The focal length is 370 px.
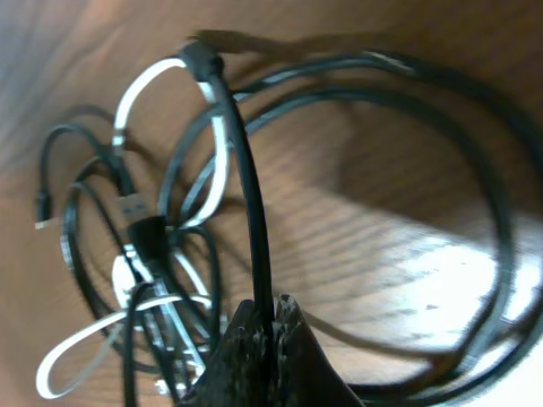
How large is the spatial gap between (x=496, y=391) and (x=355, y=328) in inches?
1.79

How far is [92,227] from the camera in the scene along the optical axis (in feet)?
0.727

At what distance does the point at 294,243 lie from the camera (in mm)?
142

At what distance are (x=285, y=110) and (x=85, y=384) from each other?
29.7cm

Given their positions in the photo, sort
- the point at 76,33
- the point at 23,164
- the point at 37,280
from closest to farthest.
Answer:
the point at 76,33
the point at 23,164
the point at 37,280

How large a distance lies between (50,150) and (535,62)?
0.803ft

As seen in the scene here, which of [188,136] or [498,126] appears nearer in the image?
[498,126]

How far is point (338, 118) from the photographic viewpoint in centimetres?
11.8

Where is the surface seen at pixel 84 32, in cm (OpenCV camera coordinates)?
(-9.2, -8.5, 17.6)

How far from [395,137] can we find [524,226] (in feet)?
0.136

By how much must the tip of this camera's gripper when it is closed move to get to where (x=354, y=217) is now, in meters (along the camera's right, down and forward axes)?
(0.032, -0.030, 0.030)

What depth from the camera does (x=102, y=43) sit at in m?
0.171

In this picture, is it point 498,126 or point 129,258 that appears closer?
point 498,126

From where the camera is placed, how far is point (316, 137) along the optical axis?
124 mm

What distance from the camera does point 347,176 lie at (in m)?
0.122

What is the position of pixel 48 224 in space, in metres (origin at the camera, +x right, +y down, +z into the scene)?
(-0.159, 0.015, 0.254)

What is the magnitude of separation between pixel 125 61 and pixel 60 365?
0.939ft

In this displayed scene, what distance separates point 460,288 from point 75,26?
204 mm

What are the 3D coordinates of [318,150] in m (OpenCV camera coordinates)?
(0.016, -0.018, 0.126)

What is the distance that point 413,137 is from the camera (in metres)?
0.108

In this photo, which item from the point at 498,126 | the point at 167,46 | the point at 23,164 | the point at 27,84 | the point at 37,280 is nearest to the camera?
the point at 498,126

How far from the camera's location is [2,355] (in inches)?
16.29

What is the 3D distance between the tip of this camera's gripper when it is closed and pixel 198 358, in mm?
89

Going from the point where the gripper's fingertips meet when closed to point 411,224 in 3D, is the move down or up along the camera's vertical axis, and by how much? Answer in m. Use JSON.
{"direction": "up", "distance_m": 0.028}

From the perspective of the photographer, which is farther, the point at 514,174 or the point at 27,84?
the point at 27,84

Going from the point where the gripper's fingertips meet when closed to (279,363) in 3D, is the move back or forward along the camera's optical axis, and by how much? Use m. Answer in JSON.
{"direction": "back", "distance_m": 0.024}

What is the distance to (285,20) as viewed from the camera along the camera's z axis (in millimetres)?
119
